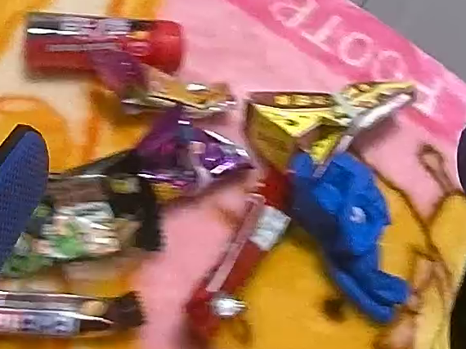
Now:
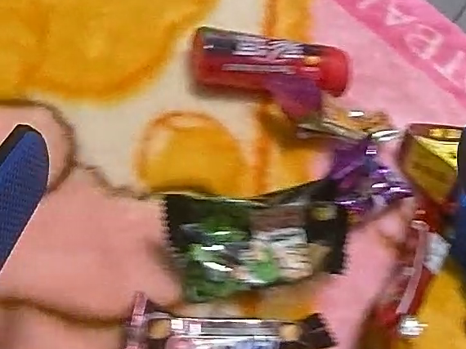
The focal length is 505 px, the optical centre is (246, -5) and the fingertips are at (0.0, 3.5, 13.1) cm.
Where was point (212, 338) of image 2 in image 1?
[13, 312]
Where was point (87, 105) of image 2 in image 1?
out of view
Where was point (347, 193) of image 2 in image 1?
[166, 165]
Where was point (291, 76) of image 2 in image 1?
[116, 52]
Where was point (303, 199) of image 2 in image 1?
[97, 171]
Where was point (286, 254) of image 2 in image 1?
[91, 229]
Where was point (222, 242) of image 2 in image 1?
[33, 217]
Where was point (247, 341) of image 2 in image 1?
[47, 315]
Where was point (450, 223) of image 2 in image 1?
[294, 195]
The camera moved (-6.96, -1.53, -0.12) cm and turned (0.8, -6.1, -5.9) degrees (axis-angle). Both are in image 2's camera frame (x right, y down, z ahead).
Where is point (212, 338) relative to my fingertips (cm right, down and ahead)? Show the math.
Same point in image 1: (13, 312)
Lens distortion: too large to triangulate
Depth by eye ≈ 15.2 cm
Right of the camera ≈ -1.3 cm
Down from the camera ≈ 12.5 cm
From the fingertips = (right, down, depth) − fingertips = (-1.3, 12.5, 15.2) − (0.0, 3.5, 13.1) = (-1.3, 9.0, 2.1) cm
Between the fingers? no
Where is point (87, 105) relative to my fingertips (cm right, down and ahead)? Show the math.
Same point in image 1: out of view, so can't triangulate
Depth by eye ≈ 23.6 cm
Right of the camera ≈ -7.9 cm
Down from the camera ≈ 5.5 cm
From the fingertips = (right, down, depth) − fingertips = (-7.9, 5.5, 23.6) − (0.0, 3.5, 13.1) = (-7.9, 2.0, 10.5) cm
Between the fingers? no
